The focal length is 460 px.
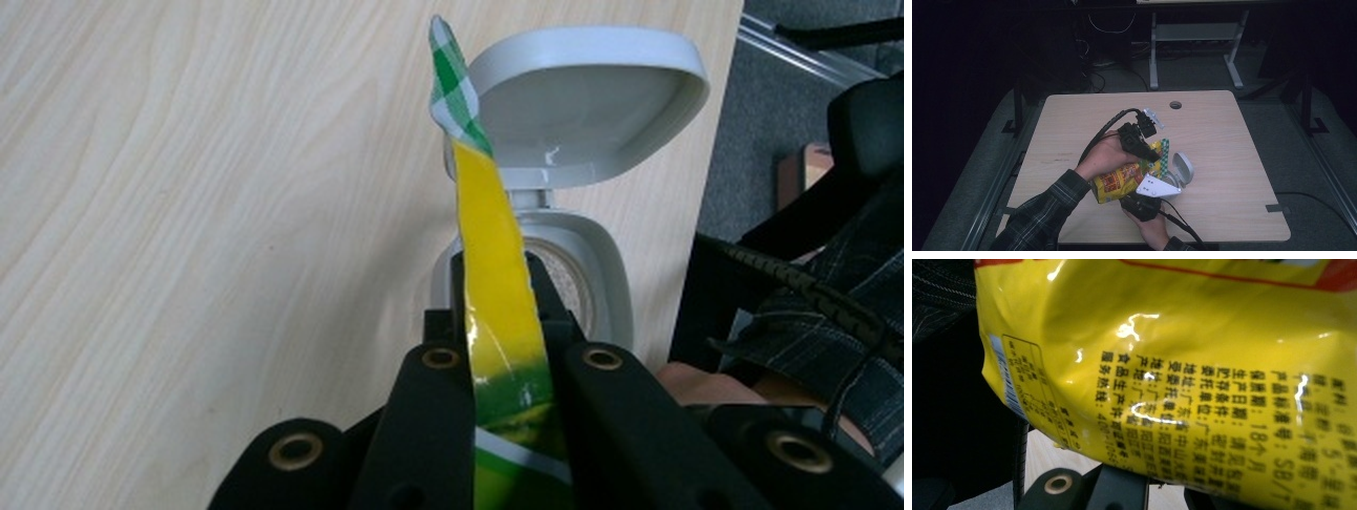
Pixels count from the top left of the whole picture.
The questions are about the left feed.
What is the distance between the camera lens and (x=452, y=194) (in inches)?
11.42

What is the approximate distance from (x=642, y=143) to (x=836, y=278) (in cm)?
17.7

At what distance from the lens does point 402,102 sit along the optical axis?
29.9cm

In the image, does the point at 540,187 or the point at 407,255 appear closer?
the point at 540,187

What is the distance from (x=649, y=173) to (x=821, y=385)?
15.9cm

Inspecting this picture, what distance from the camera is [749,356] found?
254 millimetres

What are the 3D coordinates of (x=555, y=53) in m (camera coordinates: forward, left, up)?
(0.112, -0.026, 0.049)

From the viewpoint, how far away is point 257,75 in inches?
11.32

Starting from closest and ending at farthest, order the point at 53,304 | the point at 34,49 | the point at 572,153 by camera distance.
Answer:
the point at 572,153
the point at 53,304
the point at 34,49

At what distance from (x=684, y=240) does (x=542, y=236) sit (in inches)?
6.69

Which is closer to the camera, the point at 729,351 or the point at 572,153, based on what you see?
the point at 572,153

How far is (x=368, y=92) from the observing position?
29.7 cm

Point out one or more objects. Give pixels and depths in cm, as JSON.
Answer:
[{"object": "yellow strip", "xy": [490, 232], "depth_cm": 8.5}]

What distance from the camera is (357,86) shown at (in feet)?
0.97

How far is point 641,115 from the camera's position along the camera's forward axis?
0.15 meters

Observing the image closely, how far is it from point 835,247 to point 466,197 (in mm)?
287

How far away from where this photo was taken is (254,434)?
0.798ft

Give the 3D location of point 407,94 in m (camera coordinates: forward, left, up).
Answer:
(0.301, 0.027, 0.105)
